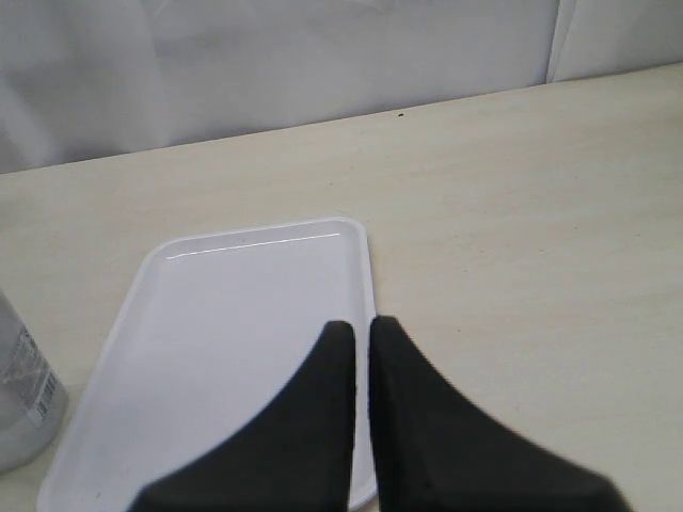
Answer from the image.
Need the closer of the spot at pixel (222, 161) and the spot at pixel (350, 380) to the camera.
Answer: The spot at pixel (350, 380), by the look of it.
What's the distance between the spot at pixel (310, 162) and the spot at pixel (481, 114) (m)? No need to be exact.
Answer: I get 0.21 meters.
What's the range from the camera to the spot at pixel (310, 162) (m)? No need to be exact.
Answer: 0.58 meters from the camera.
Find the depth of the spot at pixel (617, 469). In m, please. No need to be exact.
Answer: 0.26 meters or so.
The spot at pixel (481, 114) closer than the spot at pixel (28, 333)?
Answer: No.
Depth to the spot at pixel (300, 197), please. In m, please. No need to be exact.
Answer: Roughly 0.52 meters from the viewpoint.
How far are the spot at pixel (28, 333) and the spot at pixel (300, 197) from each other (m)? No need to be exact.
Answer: They're about 0.27 meters apart.
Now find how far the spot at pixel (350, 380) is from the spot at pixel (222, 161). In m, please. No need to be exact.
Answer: Just about 0.56 meters.
